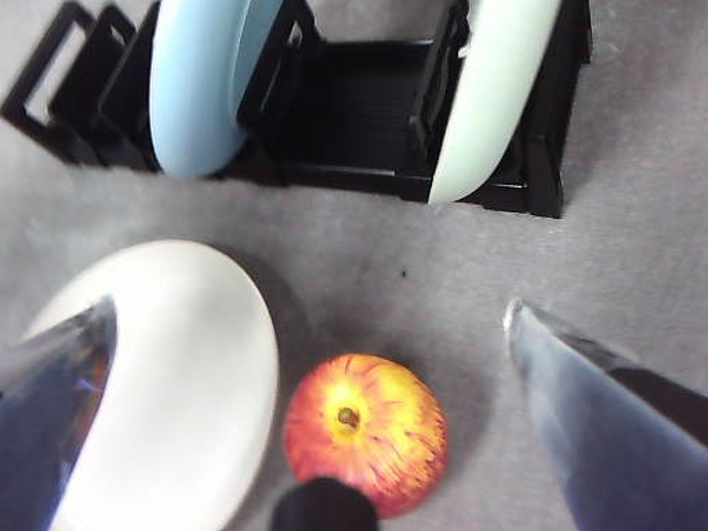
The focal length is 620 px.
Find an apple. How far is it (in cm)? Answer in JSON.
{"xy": [366, 432], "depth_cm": 26.5}
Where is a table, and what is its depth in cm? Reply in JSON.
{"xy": [649, 269], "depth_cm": 31.1}
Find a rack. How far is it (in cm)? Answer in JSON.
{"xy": [359, 123], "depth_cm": 42.3}
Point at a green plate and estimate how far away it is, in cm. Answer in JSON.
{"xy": [509, 35], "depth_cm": 22.1}
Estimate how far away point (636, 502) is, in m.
0.086
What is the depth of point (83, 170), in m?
0.523
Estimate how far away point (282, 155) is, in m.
0.415
